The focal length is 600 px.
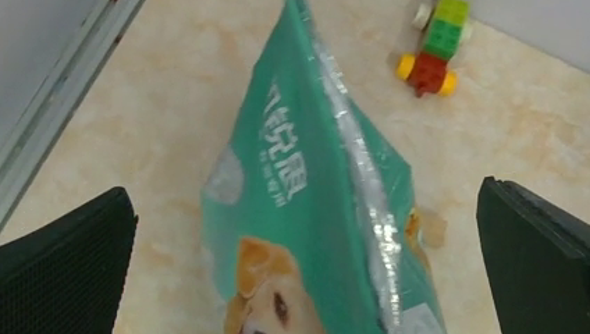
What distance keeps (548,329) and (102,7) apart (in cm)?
61.4

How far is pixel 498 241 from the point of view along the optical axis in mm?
138

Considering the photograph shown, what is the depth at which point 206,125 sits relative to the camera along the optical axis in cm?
59.3

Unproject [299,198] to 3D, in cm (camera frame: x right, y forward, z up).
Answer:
(0.2, 27.1, -1.4)

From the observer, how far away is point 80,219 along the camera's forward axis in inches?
4.70

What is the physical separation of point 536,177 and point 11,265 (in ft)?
1.991

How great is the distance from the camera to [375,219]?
21.5 centimetres

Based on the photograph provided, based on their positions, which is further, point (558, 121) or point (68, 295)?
point (558, 121)

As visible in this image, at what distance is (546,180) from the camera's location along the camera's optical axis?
62.5 cm

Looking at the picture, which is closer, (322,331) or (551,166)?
(322,331)

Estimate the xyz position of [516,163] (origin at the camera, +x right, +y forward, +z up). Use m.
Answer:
(0.233, 0.626, 0.004)

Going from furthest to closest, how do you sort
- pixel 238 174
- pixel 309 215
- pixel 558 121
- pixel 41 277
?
pixel 558 121 → pixel 238 174 → pixel 309 215 → pixel 41 277

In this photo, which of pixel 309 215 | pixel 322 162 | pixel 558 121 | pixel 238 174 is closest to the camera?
pixel 322 162

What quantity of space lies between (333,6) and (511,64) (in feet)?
0.683

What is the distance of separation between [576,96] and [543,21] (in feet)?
0.317

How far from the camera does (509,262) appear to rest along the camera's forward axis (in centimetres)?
13.0

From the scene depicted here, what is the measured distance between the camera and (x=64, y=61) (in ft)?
2.011

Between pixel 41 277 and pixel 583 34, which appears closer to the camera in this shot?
pixel 41 277

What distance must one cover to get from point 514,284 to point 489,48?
0.576 m

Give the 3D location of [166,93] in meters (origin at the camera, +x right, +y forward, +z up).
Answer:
(-0.127, 0.596, 0.073)

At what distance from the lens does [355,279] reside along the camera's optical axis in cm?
21.9

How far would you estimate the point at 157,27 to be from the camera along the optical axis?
61.2cm

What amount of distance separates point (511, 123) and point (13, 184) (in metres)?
0.502
